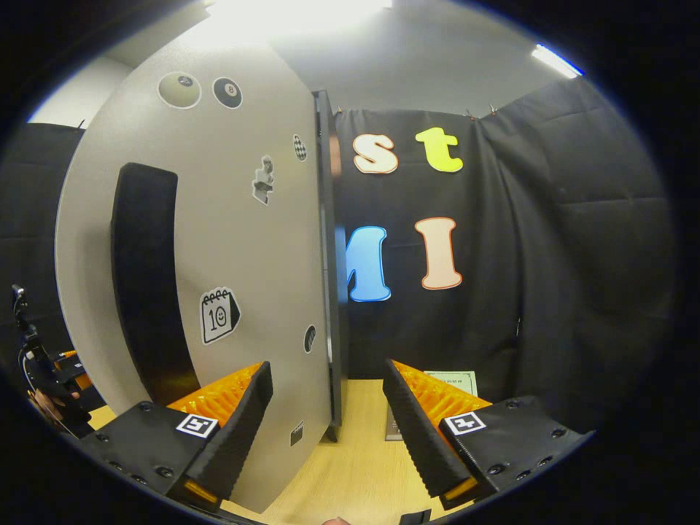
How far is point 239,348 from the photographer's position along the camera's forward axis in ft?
0.57

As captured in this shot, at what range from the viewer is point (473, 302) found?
770 millimetres

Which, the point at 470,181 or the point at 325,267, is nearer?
the point at 325,267

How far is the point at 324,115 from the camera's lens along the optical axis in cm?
35.7

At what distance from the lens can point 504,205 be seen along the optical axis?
0.73 meters

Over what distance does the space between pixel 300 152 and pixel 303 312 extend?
10.13 inches

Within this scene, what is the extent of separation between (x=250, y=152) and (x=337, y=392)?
0.45m

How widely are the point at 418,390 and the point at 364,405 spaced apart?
0.66m

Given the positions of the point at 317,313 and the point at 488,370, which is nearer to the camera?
the point at 317,313

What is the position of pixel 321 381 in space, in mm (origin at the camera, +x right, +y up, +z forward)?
(-43, -228, 342)

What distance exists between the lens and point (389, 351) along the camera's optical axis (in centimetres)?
80.1

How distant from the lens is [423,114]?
0.84 m

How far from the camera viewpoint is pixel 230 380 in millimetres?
104

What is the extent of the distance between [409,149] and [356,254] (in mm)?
549

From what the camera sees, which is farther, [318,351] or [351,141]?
[351,141]

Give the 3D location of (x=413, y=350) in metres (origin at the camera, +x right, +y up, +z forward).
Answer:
(0.246, -0.369, 0.792)

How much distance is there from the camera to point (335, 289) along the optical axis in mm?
362
